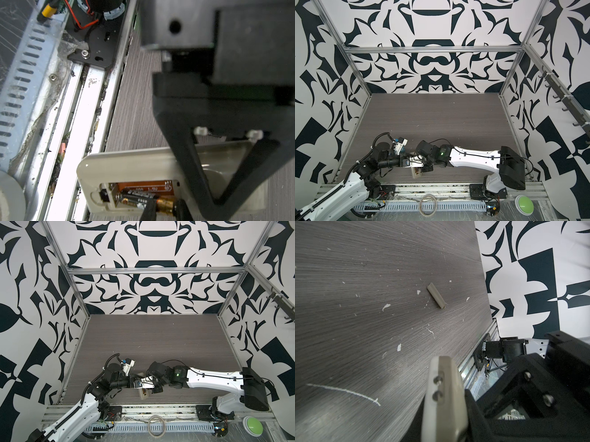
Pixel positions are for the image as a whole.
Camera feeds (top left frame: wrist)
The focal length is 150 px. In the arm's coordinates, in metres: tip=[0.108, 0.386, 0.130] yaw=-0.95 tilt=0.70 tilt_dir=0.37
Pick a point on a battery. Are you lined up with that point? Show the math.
Battery: pixel (138, 197)
Where the gripper would land, going straight down: (164, 206)
Offset right in the picture: about -0.015 m
Offset up in the picture: about 0.002 m
Picture right, in the arm's axes = (cos(yaw), sin(yaw)) = (cos(-0.95), sin(-0.95)) = (0.582, -0.813)
Picture up, in the arm's axes = (-sin(yaw), cos(yaw)) = (0.813, 0.582)
Move = offset right * picture right + offset up * picture up = -0.015 * (0.582, -0.813) + 0.002 * (0.813, 0.582) = (-0.007, 0.013) m
Target = tip + move = (0.108, 0.386) + (-0.007, 0.013) = (0.101, 0.399) m
Distance to move = sqrt((-0.007)^2 + 0.013^2) = 0.015 m
Lined up (within 0.02 m)? 0.015 < 0.02, so yes
